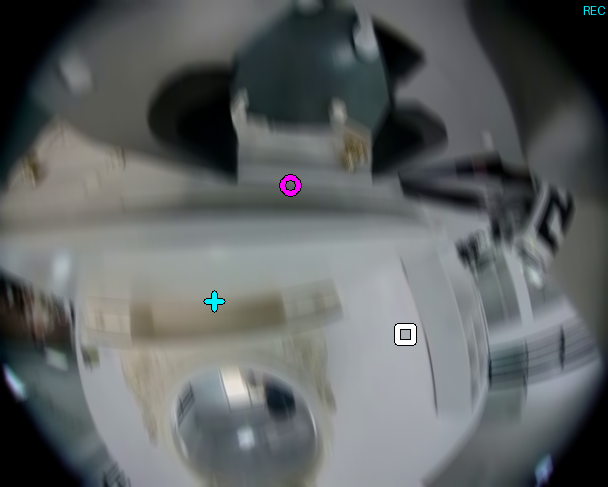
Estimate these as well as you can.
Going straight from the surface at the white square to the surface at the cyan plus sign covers 34.9 inches.
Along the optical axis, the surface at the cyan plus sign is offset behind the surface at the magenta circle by 4.1 inches.
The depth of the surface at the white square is 24.1 inches.
